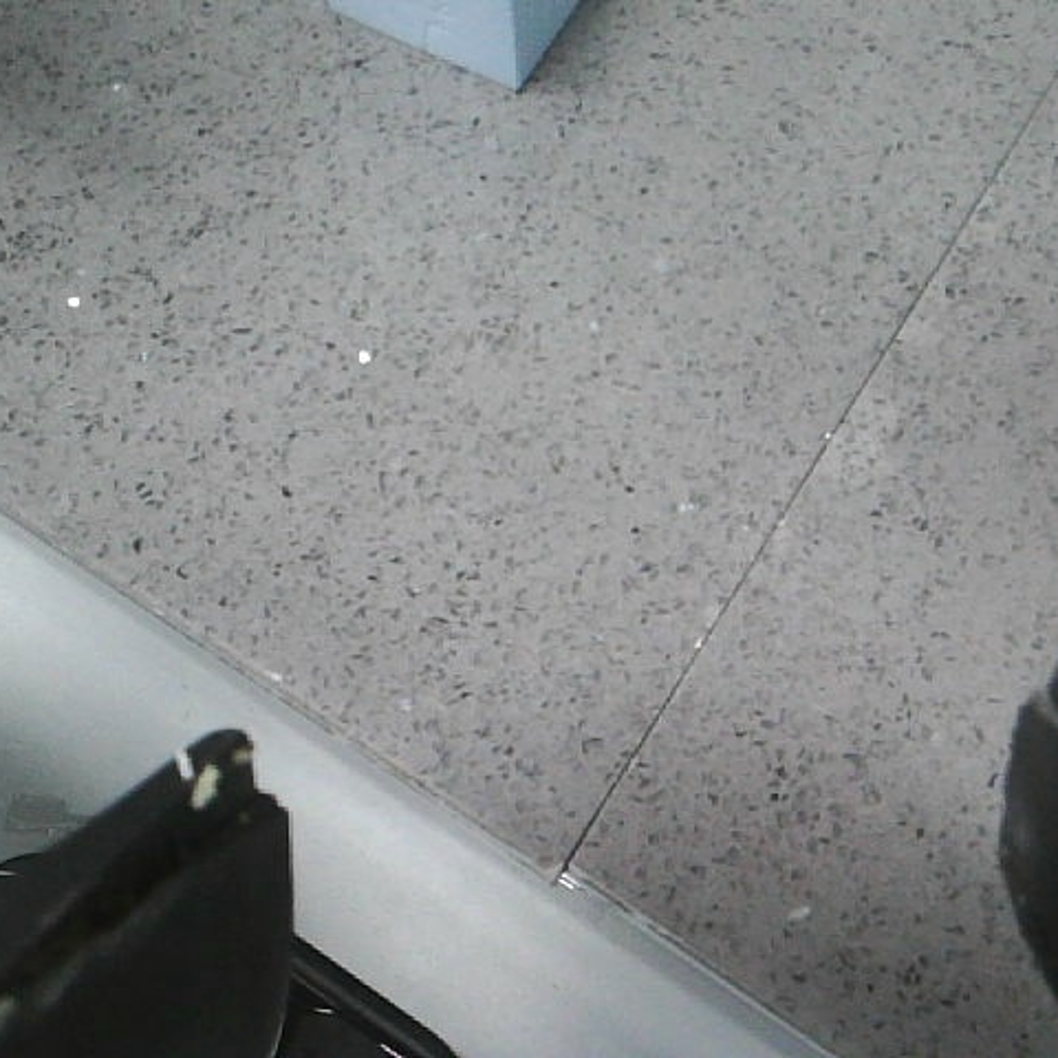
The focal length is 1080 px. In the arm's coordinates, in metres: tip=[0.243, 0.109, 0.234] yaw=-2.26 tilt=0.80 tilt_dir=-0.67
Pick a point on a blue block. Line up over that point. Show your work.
Blue block: at (499, 38)
Spot straight below the gripper: (649, 904)
Gap right in the image ≈ -0.031 m
Gap up in the image ≈ 0.211 m
Image right, in the arm's axes = (cos(yaw), sin(yaw)) = (cos(-2.26), sin(-2.26)) = (-0.636, -0.772)
Image up, in the arm's axes = (-sin(yaw), cos(yaw)) = (0.772, -0.636)
Move = gap right · image right + gap up · image up = -0.031 · (-0.636, -0.772) + 0.211 · (0.772, -0.636) = (0.183, -0.110) m
Goal = tip + move = (0.243, 0.109) + (0.183, -0.110) = (0.426, -0.001) m
Length of the move = √(0.183² + (-0.110)²) = 0.214 m
Lined up before moving (within 0.02 m)? 0.214 ≥ 0.02, so no
